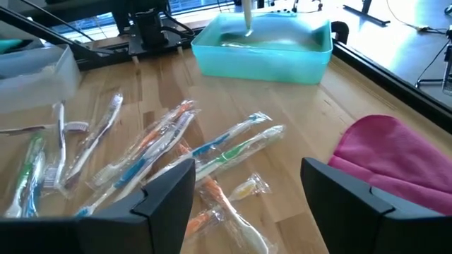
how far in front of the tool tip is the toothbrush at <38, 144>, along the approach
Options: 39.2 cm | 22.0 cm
22.0 cm
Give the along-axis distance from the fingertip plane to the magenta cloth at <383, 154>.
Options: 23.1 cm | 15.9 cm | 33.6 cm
15.9 cm
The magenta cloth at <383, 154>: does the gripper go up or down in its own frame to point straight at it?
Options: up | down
down
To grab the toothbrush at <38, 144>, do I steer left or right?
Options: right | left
left
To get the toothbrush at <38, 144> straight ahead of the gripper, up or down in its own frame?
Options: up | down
down
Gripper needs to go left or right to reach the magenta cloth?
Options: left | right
right
